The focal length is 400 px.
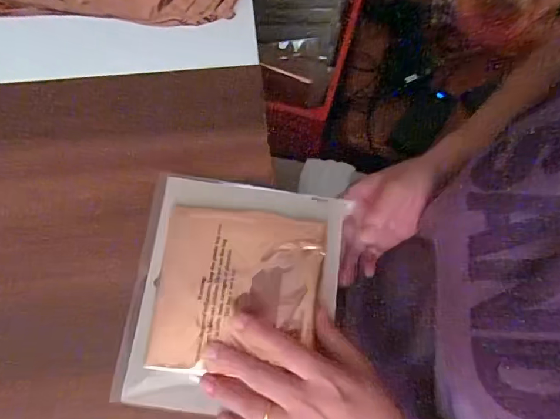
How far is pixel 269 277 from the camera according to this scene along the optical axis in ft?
1.127

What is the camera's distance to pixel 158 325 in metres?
0.330

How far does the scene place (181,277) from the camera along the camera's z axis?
0.341 m

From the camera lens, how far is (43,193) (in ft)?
1.180

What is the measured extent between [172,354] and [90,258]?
11.2 cm

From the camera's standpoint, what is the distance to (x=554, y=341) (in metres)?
0.211

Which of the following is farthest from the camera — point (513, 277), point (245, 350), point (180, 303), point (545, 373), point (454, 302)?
point (180, 303)

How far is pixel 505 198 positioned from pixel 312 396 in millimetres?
179

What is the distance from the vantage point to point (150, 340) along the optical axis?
1.070 feet

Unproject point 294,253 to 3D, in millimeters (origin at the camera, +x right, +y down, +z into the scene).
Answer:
(12, 38, 354)

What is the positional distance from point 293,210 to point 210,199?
0.076 metres

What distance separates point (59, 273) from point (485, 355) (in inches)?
12.91

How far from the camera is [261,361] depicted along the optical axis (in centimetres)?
29.6

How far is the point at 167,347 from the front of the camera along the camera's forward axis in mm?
323

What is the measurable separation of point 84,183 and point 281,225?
0.610 feet

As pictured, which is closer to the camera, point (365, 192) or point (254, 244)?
point (254, 244)

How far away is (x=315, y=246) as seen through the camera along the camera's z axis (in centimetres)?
35.7

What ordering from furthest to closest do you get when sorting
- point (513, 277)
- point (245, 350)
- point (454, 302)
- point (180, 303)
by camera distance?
1. point (180, 303)
2. point (245, 350)
3. point (454, 302)
4. point (513, 277)

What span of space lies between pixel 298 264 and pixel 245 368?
0.098 m

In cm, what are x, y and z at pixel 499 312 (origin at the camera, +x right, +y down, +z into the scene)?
(12.3, 5.8, 23.6)

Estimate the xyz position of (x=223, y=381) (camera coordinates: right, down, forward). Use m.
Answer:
(-0.044, 0.133, 0.308)

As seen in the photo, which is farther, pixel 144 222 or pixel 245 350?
pixel 144 222
